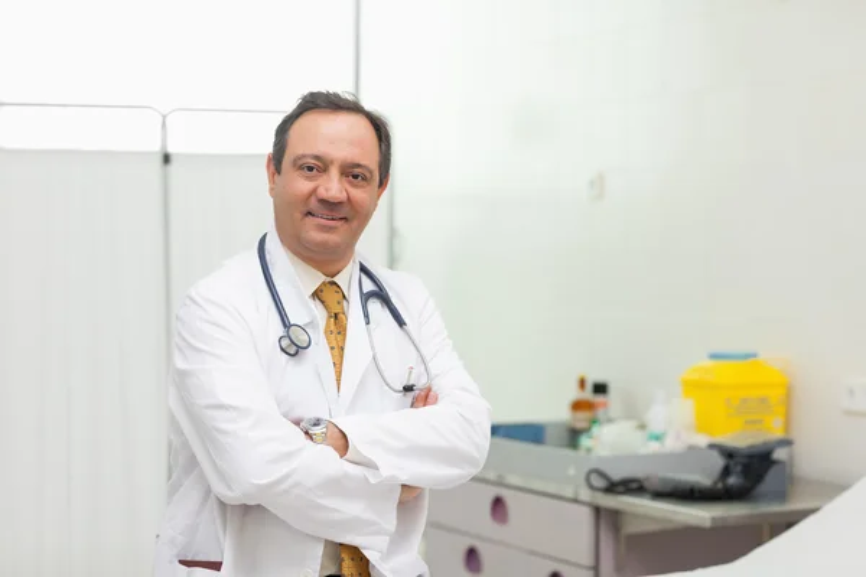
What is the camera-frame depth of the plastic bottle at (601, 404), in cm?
381.9
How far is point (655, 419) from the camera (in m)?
3.527
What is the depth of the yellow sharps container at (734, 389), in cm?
327.3
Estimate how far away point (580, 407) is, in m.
3.830
